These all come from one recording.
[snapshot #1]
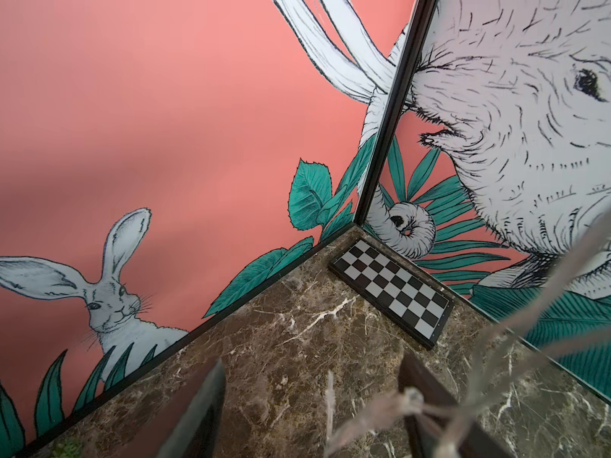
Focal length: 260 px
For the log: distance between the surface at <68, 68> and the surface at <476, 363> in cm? 76.4 centimetres
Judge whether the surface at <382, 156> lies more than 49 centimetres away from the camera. yes
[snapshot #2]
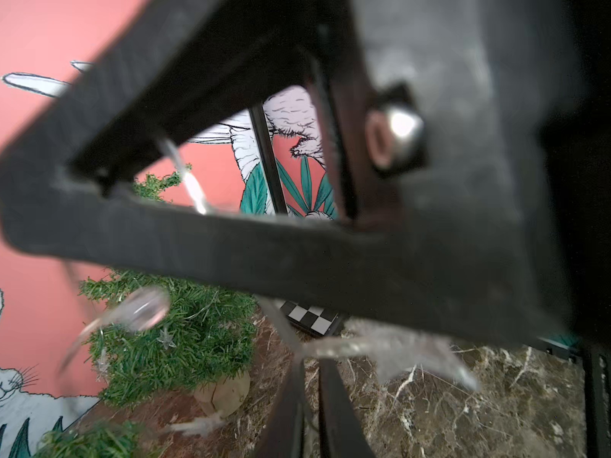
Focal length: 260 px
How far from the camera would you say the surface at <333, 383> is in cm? 7.9 centimetres
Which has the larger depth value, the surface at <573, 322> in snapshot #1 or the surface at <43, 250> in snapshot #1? the surface at <573, 322> in snapshot #1
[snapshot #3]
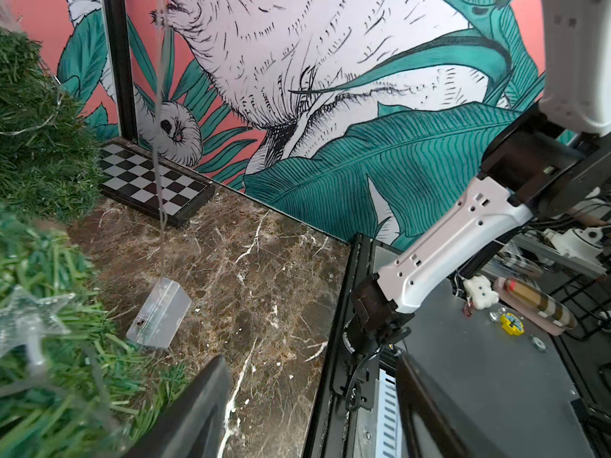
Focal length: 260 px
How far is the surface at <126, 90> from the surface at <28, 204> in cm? 56.0 centimetres
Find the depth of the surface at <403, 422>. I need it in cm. 9.2 centimetres
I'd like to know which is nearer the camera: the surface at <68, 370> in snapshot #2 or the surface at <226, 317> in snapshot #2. the surface at <226, 317> in snapshot #2
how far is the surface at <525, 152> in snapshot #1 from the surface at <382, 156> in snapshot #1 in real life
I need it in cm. 31.6 centimetres
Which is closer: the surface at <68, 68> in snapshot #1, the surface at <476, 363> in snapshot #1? the surface at <68, 68> in snapshot #1
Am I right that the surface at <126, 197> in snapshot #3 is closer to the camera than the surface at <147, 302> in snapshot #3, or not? no
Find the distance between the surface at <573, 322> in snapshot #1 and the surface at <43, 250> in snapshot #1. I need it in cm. 93.3 centimetres
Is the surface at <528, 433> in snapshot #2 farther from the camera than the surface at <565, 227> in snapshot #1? no
